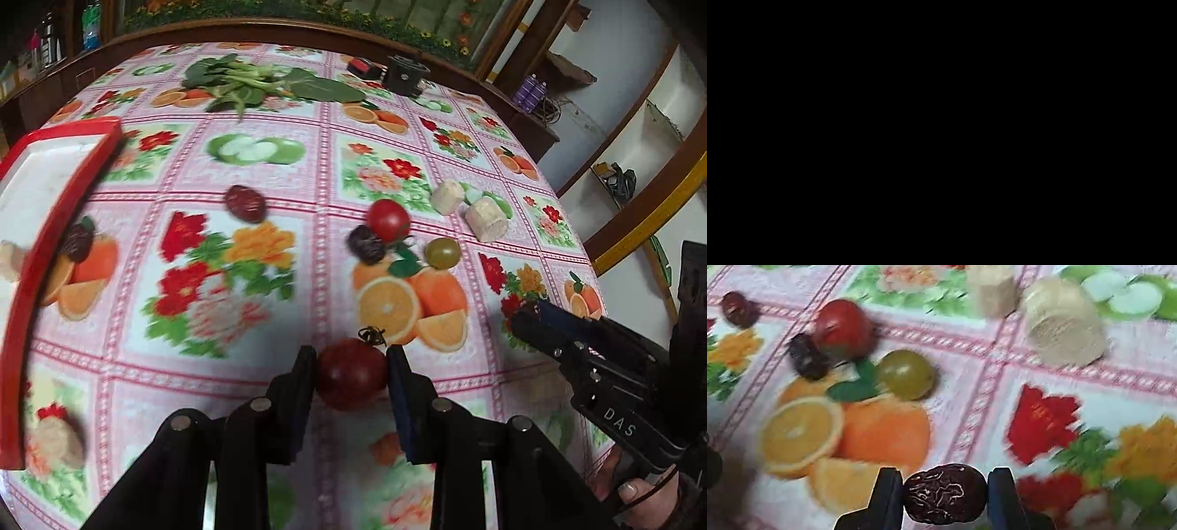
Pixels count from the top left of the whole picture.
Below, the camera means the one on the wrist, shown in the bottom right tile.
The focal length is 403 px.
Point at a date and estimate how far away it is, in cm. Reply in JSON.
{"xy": [945, 494], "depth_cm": 11.2}
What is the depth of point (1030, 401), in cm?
17.7
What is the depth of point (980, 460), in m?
0.16
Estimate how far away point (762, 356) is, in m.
0.22
